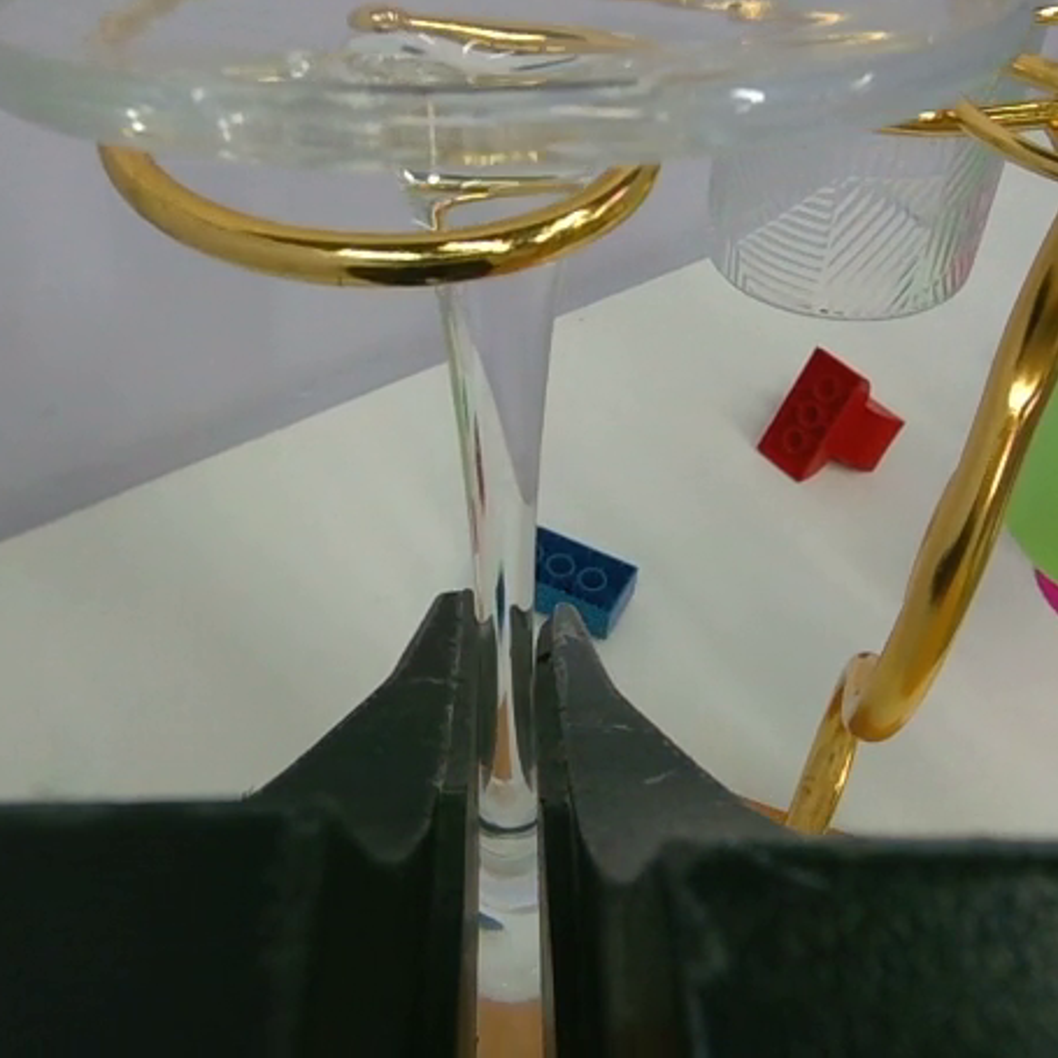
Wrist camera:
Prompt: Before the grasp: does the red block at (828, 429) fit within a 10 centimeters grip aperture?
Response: Yes.

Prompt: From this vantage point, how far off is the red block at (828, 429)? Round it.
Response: Roughly 52 centimeters.

